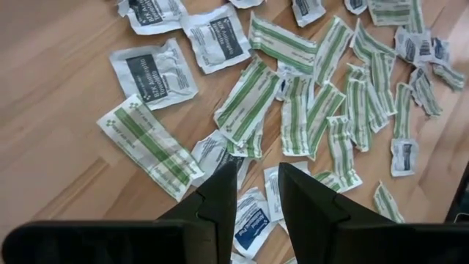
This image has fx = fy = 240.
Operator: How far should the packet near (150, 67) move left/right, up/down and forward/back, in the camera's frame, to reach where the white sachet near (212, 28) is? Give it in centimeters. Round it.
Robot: 5 right, 4 up and 3 forward
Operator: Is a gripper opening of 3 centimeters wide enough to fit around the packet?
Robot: no
